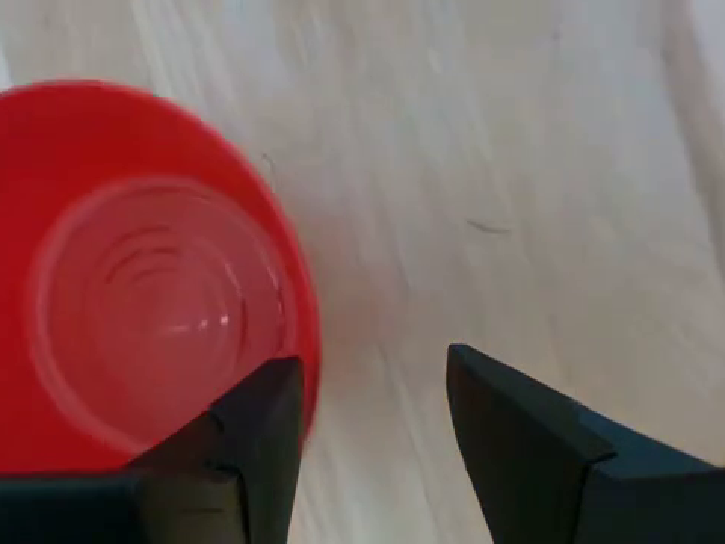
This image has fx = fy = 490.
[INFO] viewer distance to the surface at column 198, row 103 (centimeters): 14.9
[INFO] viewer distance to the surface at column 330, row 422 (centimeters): 14.8
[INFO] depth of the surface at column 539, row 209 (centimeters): 14.1
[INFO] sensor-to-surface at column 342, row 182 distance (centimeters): 14.6
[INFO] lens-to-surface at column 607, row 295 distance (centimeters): 14.1
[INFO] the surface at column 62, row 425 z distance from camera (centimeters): 14.2
